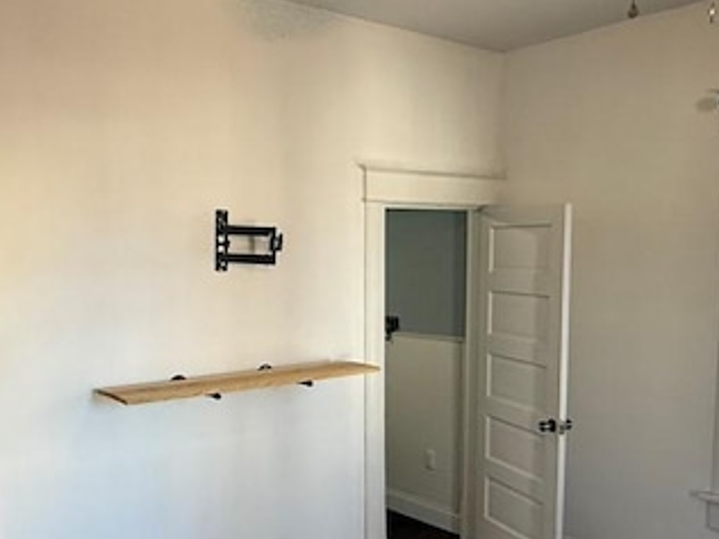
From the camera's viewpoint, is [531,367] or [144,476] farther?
[531,367]

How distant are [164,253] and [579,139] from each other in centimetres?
211

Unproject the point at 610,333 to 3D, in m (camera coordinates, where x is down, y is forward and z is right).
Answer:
(0.31, 3.92, 1.20)

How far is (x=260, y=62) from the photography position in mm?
3398

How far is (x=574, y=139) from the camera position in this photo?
4.07 m

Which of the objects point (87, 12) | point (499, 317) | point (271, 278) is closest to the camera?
point (87, 12)

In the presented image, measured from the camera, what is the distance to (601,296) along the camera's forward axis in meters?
3.96

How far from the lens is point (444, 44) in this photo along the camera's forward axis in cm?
411

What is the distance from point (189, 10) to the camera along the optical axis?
10.5 ft

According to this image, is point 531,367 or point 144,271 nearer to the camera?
point 144,271

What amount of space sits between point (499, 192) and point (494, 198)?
5 centimetres

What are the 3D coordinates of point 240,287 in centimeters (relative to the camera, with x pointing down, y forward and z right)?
(8, 334, -50)

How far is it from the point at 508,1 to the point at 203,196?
1.52m

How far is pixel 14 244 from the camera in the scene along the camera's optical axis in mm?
2751

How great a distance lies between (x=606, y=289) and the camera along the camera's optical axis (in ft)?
12.9

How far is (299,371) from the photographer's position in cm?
334

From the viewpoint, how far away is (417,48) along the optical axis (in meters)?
3.99

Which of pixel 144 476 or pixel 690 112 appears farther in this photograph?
pixel 690 112

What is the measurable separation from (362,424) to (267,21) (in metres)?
1.83

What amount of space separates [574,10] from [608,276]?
1211 millimetres

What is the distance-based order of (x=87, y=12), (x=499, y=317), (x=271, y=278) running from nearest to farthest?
(x=87, y=12) < (x=271, y=278) < (x=499, y=317)

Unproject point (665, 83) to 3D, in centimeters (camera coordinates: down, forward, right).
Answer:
(-81, 371, 134)

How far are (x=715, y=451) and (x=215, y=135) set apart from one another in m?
2.50
